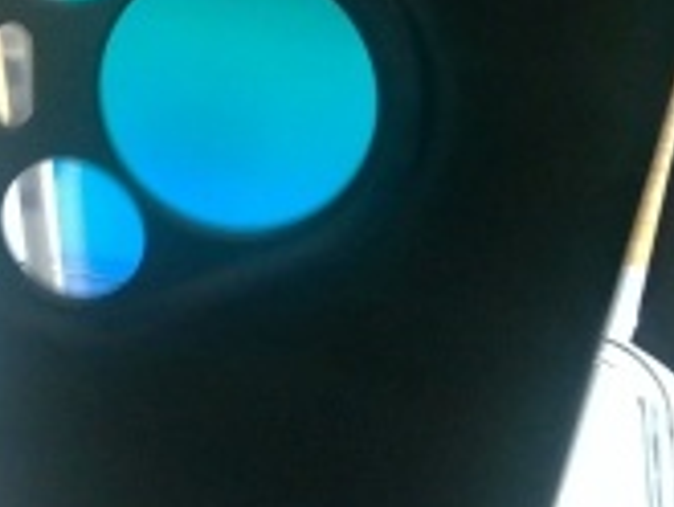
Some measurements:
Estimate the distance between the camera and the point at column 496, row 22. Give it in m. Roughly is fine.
0.09 meters.

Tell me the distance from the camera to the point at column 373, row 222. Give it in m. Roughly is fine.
0.09 meters.

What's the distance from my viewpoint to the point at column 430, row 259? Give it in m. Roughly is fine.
0.10 meters.

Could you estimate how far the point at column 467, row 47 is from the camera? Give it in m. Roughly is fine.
0.09 meters.

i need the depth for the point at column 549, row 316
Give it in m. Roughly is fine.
0.10 meters.

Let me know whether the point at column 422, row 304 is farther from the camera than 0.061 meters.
Yes.

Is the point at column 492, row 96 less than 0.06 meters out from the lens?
No.

